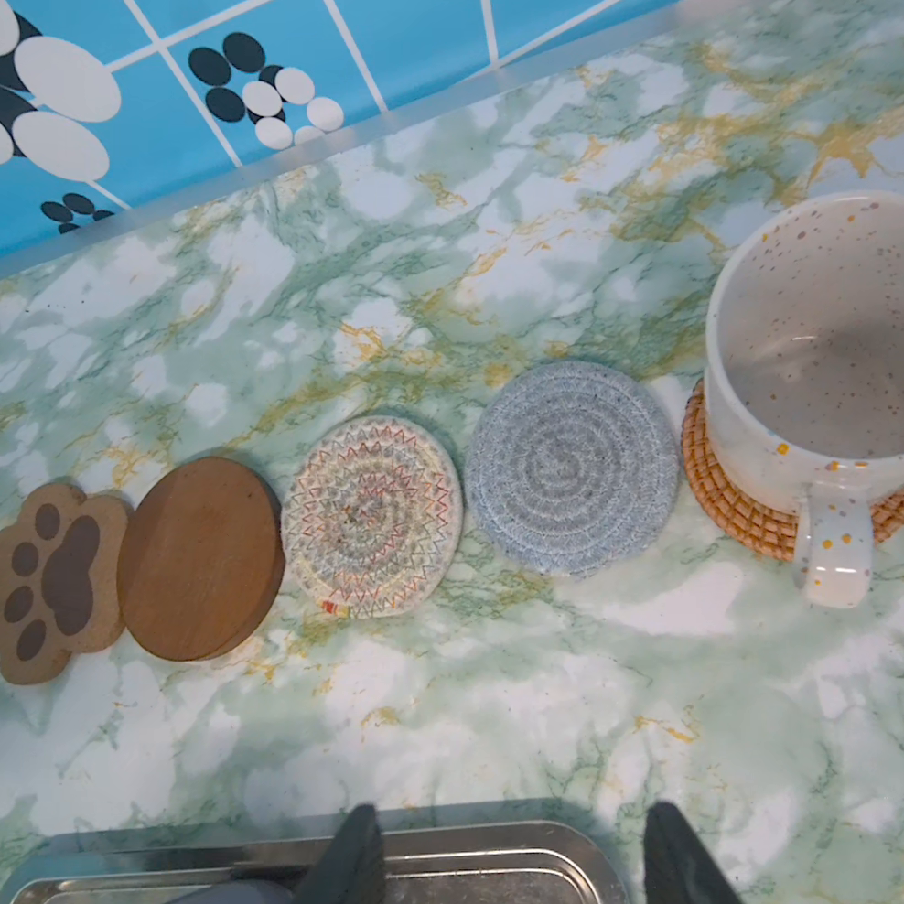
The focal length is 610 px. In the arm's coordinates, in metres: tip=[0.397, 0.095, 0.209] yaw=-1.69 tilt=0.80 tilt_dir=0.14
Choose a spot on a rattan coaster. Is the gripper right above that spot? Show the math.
Rattan coaster: at (757, 526)
Where the gripper would land: (609, 746)
Offset right in the image ≈ 0.070 m
Offset up in the image ≈ 0.089 m
Image right, in the arm's axes = (cos(yaw), sin(yaw)) = (cos(-1.69), sin(-1.69)) = (-0.119, -0.993)
Image up, in the arm's axes = (-sin(yaw), cos(yaw)) = (0.993, -0.119)
Move = offset right · image right + offset up · image up = 0.070 · (-0.119, -0.993) + 0.089 · (0.993, -0.119) = (0.080, -0.080) m
New position = tip + move = (0.397, 0.095) + (0.080, -0.080) = (0.477, 0.015) m
Distance to move = √(0.080² + (-0.080)²) = 0.113 m
Lined up (within 0.02 m)? 0.113 ≥ 0.02, so no
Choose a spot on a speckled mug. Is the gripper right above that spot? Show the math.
Speckled mug: at (866, 312)
Where the gripper would land: (609, 746)
Offset right in the image ≈ 0.116 m
Offset up in the image ≈ 0.162 m
Image right, in the arm's axes = (cos(yaw), sin(yaw)) = (cos(-1.69), sin(-1.69)) = (-0.119, -0.993)
Image up, in the arm's axes = (-sin(yaw), cos(yaw)) = (0.993, -0.119)
Move = offset right · image right + offset up · image up = 0.116 · (-0.119, -0.993) + 0.162 · (0.993, -0.119) = (0.147, -0.134) m
New position = tip + move = (0.397, 0.095) + (0.147, -0.134) = (0.544, -0.039) m
Distance to move = √(0.147² + (-0.134)²) = 0.199 m
Lined up (within 0.02 m)? 0.199 ≥ 0.02, so no
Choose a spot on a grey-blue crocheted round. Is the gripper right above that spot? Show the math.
Grey-blue crocheted round: at (574, 453)
Where the gripper would land: (609, 746)
Offset right in the image ≈ -0.010 m
Offset up in the image ≈ 0.129 m
Image right, in the arm's axes = (cos(yaw), sin(yaw)) = (cos(-1.69), sin(-1.69)) = (-0.119, -0.993)
Image up, in the arm's axes = (-sin(yaw), cos(yaw)) = (0.993, -0.119)
Move = offset right · image right + offset up · image up = -0.010 · (-0.119, -0.993) + 0.129 · (0.993, -0.119) = (0.129, -0.005) m
New position = tip + move = (0.397, 0.095) + (0.129, -0.005) = (0.526, 0.090) m
Distance to move = √(0.129² + (-0.005)²) = 0.129 m
Lined up (within 0.02 m)? 0.129 ≥ 0.02, so no
